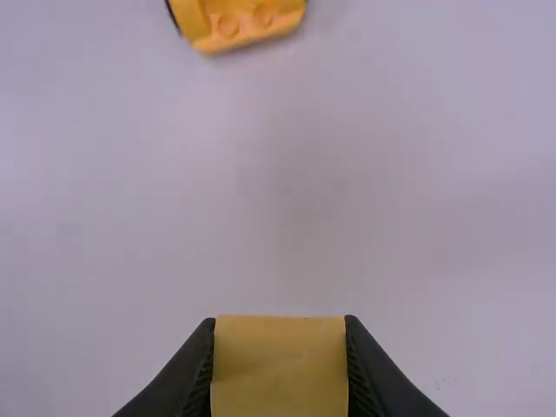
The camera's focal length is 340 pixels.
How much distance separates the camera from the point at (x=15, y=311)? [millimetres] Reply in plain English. 206 millimeters or so.
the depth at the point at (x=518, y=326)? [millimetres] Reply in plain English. Its depth is about 208 millimeters.
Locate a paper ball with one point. I can't answer that: there isn't a paper ball in the photo.
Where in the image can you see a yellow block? (x=280, y=368)
